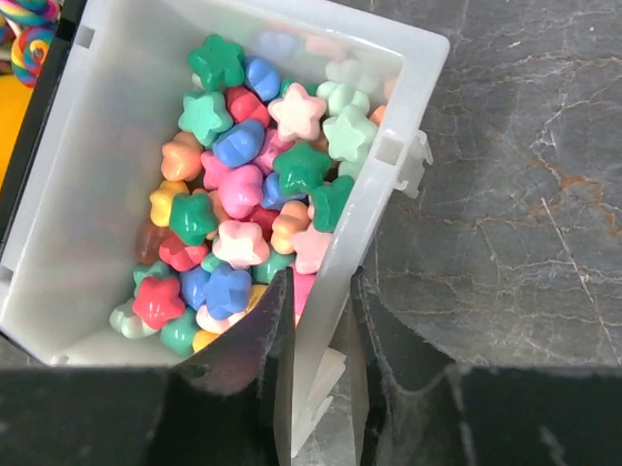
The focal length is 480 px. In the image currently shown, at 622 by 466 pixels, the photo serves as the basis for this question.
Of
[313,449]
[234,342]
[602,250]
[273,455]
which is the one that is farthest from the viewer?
[313,449]

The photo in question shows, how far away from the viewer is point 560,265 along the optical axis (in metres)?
0.192

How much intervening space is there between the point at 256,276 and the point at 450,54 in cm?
12.8

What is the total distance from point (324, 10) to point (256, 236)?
0.094 metres

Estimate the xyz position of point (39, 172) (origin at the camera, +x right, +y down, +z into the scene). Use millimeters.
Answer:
(-95, -21, 170)

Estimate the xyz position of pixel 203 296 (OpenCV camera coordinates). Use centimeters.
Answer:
(-4.8, 2.9, 21.8)

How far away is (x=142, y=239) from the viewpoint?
22.3 cm

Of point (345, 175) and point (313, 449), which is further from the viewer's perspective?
point (313, 449)

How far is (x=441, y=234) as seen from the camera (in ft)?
0.677

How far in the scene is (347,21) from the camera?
0.143 meters

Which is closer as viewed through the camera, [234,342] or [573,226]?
[234,342]

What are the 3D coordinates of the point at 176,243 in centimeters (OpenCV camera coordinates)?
(-6.2, 0.5, 22.3)

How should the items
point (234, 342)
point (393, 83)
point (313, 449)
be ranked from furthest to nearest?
1. point (313, 449)
2. point (393, 83)
3. point (234, 342)

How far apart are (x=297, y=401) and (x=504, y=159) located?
130mm

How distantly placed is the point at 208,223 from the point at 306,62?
79 millimetres

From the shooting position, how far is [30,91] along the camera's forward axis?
22.5cm

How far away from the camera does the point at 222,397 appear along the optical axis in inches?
1.69

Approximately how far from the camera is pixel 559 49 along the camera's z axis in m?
0.192

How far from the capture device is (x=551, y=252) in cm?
19.3

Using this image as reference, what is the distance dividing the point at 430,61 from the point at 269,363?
0.326 feet

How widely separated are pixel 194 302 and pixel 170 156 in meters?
0.066

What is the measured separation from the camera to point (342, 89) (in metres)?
0.187

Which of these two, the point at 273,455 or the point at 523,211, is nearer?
the point at 273,455
